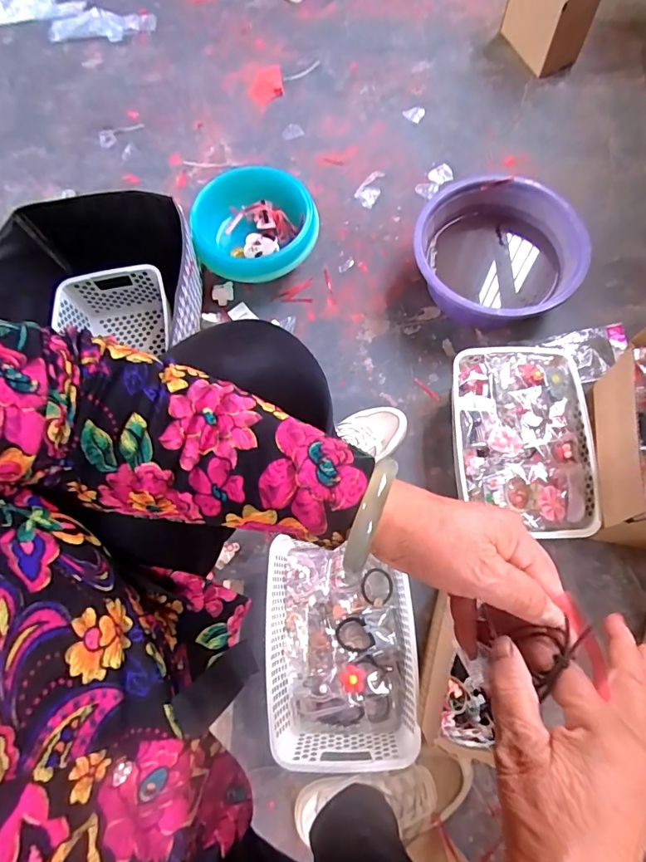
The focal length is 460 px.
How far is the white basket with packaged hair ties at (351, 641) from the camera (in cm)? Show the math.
Endpoints: (338, 549), (345, 773)
Actual size ~ 31.9 cm
Size in the image = sqrt((345 - 338)**2 + (773 - 549)**2) = 224 px
Depth = focal length * actual size / size in the image = 460 * 31.9 / 224 = 65.5 cm
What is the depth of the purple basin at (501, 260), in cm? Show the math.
Endpoints: (412, 251), (591, 251)
Actual size ~ 32.3 cm
Size in the image = 591 - 412 = 179 px
Depth = focal length * actual size / size in the image = 460 * 32.3 / 179 = 83.0 cm
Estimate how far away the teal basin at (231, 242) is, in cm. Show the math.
Endpoints: (189, 224), (319, 224)
Actual size ~ 24.8 cm
Size in the image = 319 - 189 = 130 px
Depth = focal length * actual size / size in the image = 460 * 24.8 / 130 = 87.8 cm
